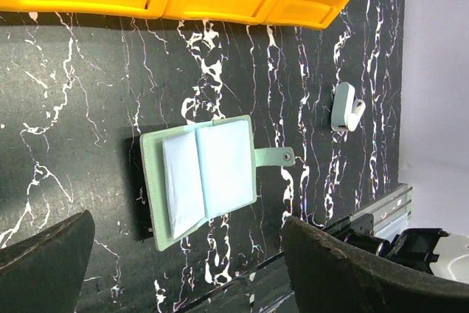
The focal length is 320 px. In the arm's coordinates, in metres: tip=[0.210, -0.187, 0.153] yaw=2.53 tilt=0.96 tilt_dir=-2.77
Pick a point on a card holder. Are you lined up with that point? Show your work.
Card holder: at (208, 177)
Spot straight below the gripper: (79, 184)
Gap right in the picture: about 0.132 m
Gap up in the picture: about -0.003 m
Picture right, in the arm's axes = (cos(yaw), sin(yaw)) = (cos(2.53), sin(2.53)) = (-0.819, 0.574)
Picture up, in the arm's axes = (-sin(yaw), cos(yaw)) = (-0.574, -0.819)
Move = gap right * picture right + gap up * picture up = 0.132 * (-0.819, 0.574) + (-0.003) * (-0.574, -0.819) = (-0.106, 0.078) m
Target = tip + move = (0.210, -0.187) + (-0.106, 0.078) = (0.104, -0.109) m
Length of the move = sqrt((-0.106)^2 + 0.078^2) = 0.132 m
Lined up (within 0.02 m)? 0.132 >= 0.02, so no
